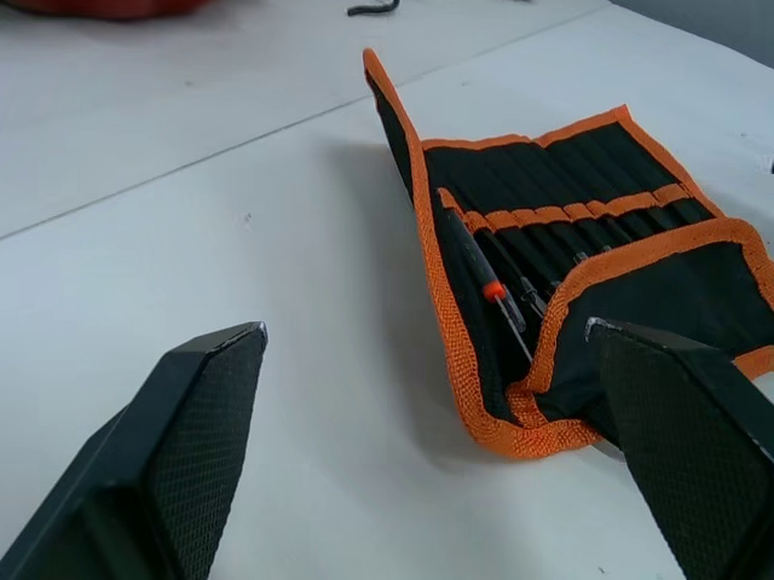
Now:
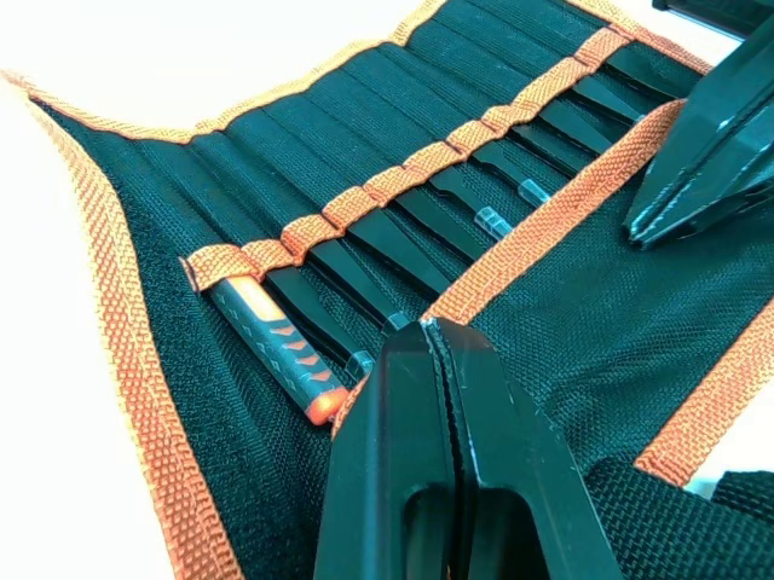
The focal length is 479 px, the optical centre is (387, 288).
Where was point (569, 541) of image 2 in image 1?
on the gripper
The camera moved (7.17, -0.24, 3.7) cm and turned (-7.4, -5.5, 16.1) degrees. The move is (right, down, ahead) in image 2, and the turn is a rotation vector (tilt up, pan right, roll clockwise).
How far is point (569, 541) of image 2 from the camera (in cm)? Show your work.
Match in image 1: it moves with the camera, so can't triangulate
Depth ≈ 5.2 cm
